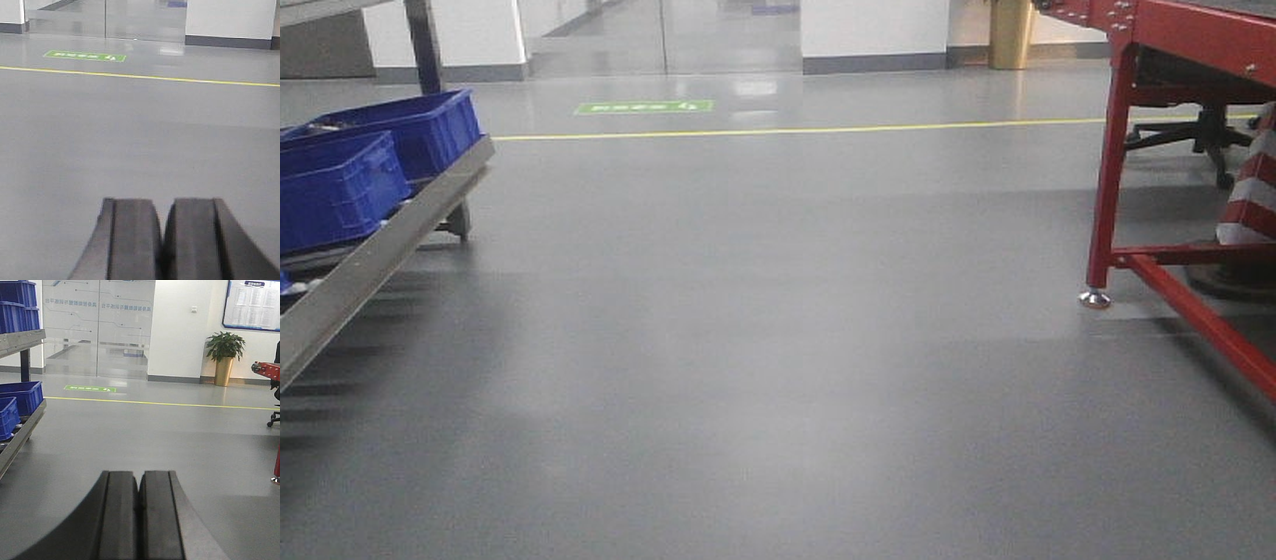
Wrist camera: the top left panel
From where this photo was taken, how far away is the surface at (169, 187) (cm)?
207.2 cm, roughly.

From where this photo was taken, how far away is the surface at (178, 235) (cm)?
9.8 cm, roughly.

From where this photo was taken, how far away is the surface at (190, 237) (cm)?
9.7 cm, roughly.

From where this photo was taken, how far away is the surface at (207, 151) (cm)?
242.1 cm, roughly.

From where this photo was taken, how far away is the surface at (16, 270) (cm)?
156.9 cm, roughly.

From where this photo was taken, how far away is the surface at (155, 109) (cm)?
299.4 cm, roughly.

